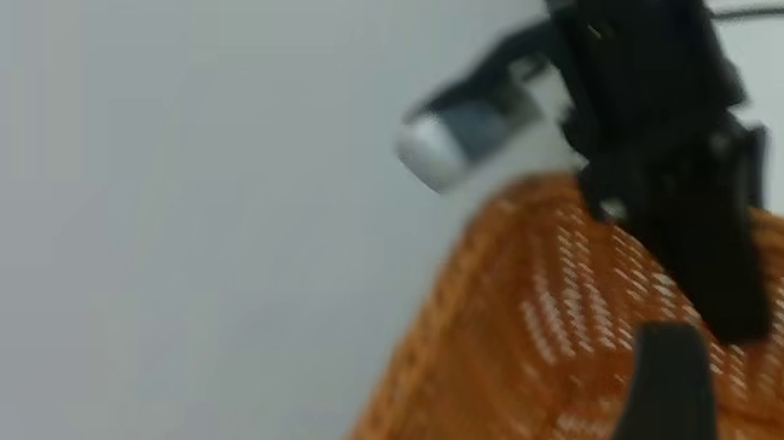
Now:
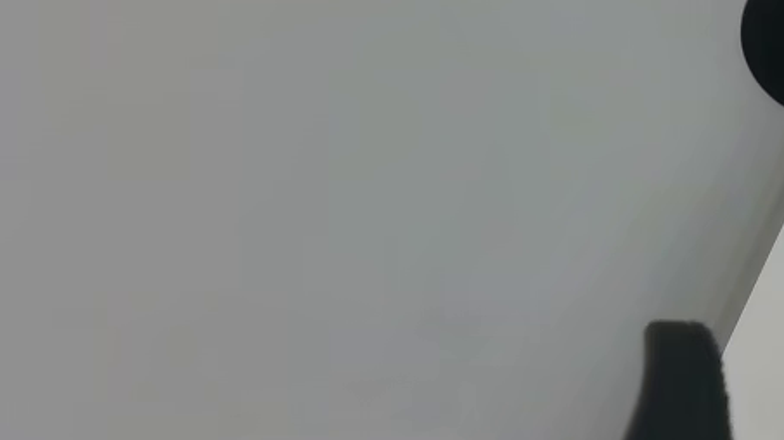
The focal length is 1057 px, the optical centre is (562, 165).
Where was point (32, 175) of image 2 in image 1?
out of view
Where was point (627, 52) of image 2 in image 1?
[377, 45]
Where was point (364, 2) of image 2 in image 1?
[69, 5]
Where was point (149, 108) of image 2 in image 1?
out of view
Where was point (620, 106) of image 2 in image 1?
[374, 101]
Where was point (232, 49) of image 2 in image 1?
out of view
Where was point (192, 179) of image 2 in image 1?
out of view
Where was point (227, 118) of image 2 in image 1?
out of view
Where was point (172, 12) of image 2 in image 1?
out of view
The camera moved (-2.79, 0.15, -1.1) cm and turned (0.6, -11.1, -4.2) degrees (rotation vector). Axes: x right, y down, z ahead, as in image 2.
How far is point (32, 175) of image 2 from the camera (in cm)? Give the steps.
Same point in image 1: out of view, so can't triangulate
Depth by eye ≈ 55.2 cm
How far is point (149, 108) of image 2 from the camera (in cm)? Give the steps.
Same point in image 1: out of view, so can't triangulate
Depth by eye ≈ 59.3 cm
